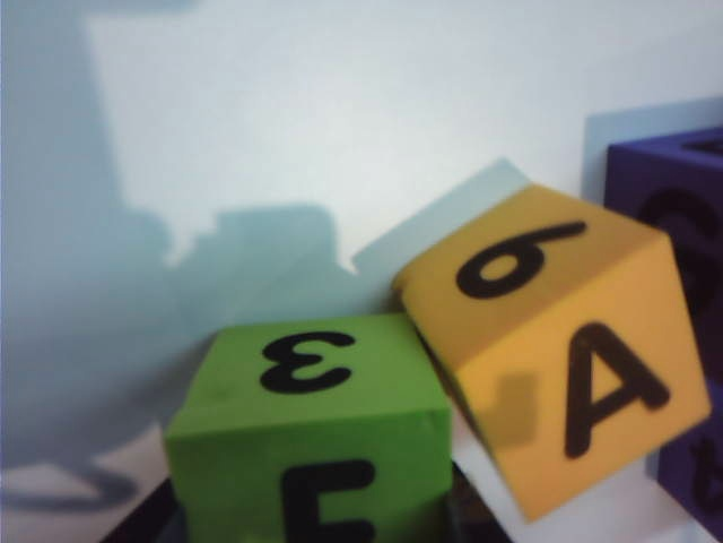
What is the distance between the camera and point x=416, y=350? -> I'd say 10.8 centimetres.
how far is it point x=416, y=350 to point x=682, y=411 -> ~6.0 centimetres
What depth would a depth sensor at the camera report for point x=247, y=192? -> About 12.3 centimetres.
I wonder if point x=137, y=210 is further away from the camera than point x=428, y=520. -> yes
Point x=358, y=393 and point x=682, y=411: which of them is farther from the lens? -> Farther: point x=682, y=411
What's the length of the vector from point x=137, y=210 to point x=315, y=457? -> Close to 7.1 centimetres.
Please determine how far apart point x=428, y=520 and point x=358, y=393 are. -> Just about 2.5 centimetres.
